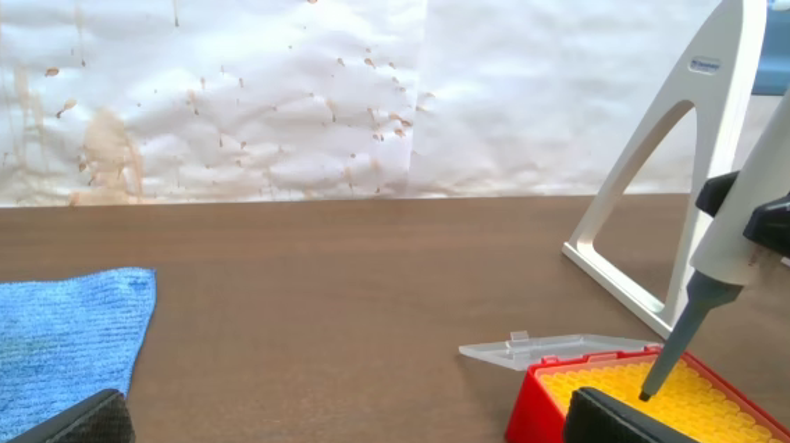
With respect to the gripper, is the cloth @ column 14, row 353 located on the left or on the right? left
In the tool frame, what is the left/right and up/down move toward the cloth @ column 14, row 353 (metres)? left: 0.252, then down: 0.141
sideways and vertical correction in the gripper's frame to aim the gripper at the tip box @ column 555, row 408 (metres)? right: 0.116, then down: 0.121
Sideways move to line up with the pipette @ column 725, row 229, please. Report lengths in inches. right: 6.8
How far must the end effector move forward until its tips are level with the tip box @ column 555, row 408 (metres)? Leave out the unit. 0.127
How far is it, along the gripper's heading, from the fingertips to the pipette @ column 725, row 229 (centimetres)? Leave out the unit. 13.1
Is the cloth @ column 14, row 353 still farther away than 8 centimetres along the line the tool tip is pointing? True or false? True.
